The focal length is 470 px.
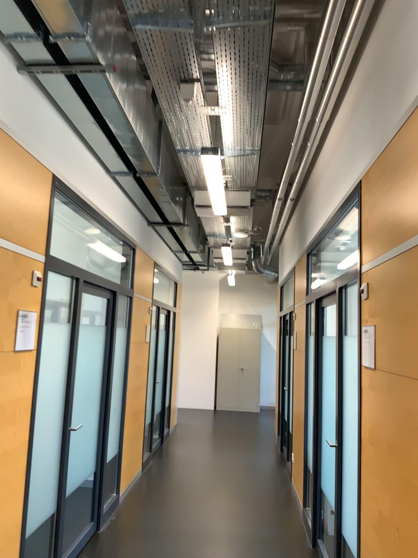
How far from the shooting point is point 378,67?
7.29 ft

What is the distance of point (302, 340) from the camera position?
4.50 meters

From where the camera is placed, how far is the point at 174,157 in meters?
4.22

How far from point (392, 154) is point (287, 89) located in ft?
6.68

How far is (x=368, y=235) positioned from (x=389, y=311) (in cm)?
42

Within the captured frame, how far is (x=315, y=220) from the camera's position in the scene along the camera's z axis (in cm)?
420

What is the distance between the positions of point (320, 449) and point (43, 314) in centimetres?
252

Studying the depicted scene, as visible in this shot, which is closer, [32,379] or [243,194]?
[32,379]

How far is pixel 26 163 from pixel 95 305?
63.6 inches

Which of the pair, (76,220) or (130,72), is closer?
(130,72)

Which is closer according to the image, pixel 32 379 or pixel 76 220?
pixel 32 379

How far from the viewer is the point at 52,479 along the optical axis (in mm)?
2938

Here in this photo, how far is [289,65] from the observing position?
382 cm

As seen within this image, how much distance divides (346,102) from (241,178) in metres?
1.54

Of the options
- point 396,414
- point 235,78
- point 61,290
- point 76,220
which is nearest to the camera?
point 396,414

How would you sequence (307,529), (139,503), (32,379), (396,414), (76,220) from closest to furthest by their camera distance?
(396,414), (32,379), (76,220), (307,529), (139,503)

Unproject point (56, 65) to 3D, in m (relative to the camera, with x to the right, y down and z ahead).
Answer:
(-0.76, -1.04, 2.33)

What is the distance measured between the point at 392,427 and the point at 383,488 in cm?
27

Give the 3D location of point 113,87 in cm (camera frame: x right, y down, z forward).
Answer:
(-51, -100, 251)

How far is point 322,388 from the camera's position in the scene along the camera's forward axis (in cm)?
386

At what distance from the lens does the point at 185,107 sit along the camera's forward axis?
9.96 feet

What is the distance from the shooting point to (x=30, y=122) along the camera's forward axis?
8.00 ft

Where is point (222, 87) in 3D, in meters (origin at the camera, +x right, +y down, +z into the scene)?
(0.09, -1.15, 2.88)
